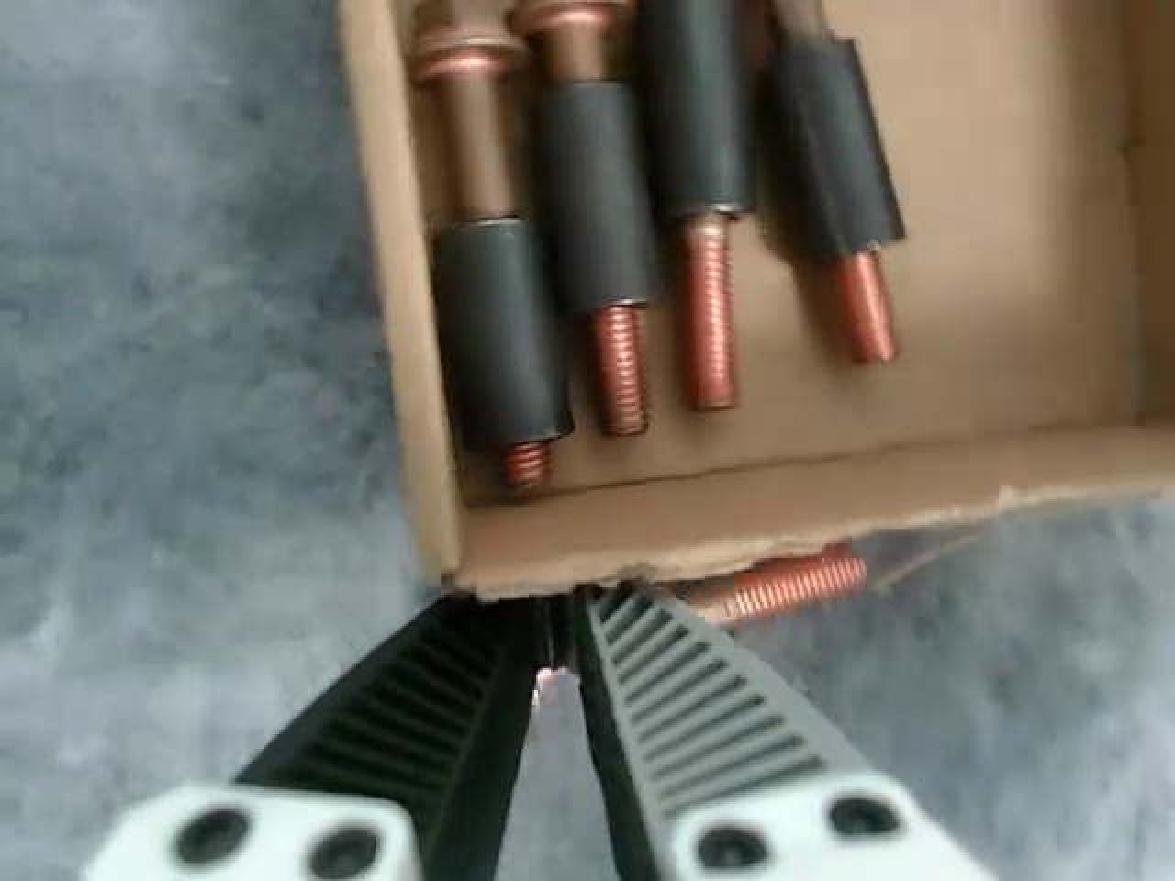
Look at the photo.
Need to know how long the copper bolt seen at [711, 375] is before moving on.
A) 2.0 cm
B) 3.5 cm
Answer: B) 3.5 cm
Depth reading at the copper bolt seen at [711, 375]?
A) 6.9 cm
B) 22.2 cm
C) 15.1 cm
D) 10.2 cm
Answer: C) 15.1 cm
